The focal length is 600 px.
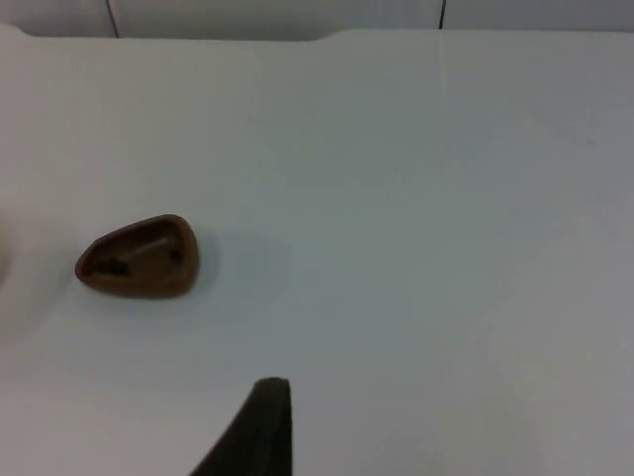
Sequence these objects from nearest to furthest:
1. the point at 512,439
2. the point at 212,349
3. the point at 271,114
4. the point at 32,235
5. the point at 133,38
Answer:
the point at 512,439, the point at 212,349, the point at 32,235, the point at 271,114, the point at 133,38

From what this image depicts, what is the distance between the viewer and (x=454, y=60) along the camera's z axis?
0.677 metres

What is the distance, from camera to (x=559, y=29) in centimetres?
71.9

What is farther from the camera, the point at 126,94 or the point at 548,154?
the point at 126,94

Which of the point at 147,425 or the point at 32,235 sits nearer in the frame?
the point at 147,425

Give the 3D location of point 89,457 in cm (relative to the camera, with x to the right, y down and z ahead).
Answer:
(-14.7, 13.2, 39.6)

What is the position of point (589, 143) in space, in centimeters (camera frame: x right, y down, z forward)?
(26.1, -10.7, 58.0)

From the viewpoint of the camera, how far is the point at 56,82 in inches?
26.57

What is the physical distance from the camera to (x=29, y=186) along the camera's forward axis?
1.857 feet

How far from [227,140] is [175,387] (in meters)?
0.272

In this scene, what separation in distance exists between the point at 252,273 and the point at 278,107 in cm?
22.2

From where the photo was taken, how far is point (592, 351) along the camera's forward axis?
434 millimetres

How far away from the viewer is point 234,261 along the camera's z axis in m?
0.500

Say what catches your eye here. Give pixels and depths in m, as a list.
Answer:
- brown cup [140, 258]: 0.491 m

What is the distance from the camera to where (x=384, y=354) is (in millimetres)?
438

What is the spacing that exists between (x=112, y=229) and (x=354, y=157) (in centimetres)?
23.1

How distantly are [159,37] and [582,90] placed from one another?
0.501m

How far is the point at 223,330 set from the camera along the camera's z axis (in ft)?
1.495
